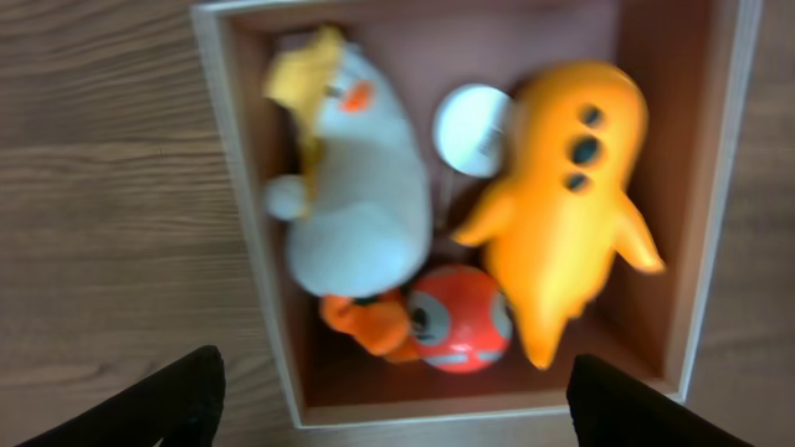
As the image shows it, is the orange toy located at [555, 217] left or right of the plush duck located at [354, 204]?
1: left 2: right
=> 2: right
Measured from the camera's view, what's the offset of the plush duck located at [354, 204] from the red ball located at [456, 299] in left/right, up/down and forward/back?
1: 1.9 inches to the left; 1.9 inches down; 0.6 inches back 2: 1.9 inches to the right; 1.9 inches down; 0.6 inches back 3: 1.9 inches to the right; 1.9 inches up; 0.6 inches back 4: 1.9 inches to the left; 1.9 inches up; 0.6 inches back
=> 4: 1.9 inches to the left; 1.9 inches up; 0.6 inches back
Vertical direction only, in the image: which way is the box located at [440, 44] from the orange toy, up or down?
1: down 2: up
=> 2: up
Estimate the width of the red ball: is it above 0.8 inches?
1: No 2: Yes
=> 2: Yes
